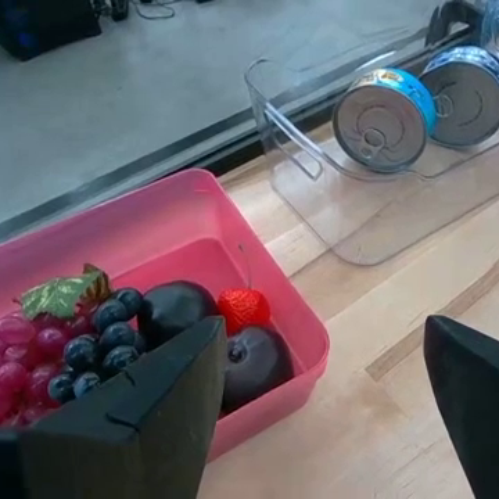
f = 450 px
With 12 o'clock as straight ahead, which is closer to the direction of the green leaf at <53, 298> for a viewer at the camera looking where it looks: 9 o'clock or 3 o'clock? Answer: 9 o'clock
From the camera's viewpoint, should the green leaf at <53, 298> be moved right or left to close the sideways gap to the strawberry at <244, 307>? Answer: right
